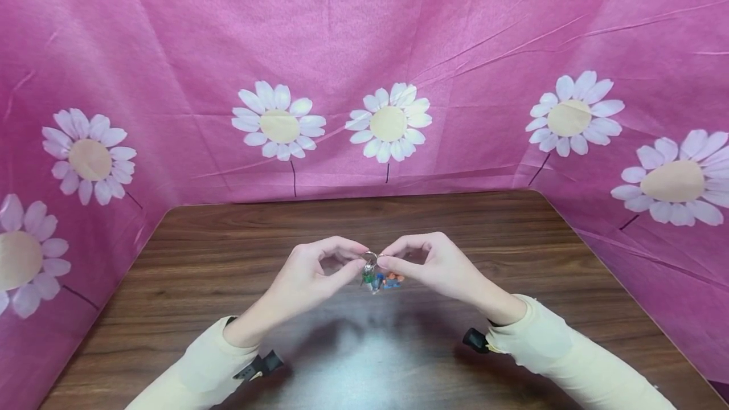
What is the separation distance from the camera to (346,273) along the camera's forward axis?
1.034ft

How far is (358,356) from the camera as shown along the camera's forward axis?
42.6cm

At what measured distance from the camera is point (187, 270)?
545 mm

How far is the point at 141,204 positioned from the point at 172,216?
8.2cm

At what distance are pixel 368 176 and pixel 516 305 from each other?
427 millimetres

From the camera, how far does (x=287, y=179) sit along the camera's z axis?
64.4 cm

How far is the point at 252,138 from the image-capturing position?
548mm

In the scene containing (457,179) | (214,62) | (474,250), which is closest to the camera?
(214,62)

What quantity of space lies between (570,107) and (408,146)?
33.5cm

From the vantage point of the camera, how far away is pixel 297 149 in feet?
1.901

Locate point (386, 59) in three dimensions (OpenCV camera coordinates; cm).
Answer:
(4.8, -28.0, 45.4)

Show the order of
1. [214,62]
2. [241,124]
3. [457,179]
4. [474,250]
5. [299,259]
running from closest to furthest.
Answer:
[299,259], [214,62], [241,124], [474,250], [457,179]

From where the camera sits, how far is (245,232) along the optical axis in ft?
2.030

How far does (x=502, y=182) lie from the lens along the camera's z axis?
70.6cm

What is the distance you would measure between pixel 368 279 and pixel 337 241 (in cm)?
9.9

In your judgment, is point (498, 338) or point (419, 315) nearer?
point (498, 338)

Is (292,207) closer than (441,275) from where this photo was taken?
No

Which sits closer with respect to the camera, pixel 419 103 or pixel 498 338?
pixel 498 338

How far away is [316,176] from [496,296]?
1.551 feet

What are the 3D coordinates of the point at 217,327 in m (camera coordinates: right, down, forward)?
(-0.161, 0.155, 0.300)

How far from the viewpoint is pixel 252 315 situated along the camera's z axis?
0.292 metres

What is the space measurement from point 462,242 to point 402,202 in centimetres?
18.5

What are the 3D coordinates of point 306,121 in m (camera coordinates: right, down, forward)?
(-0.104, -0.186, 0.524)
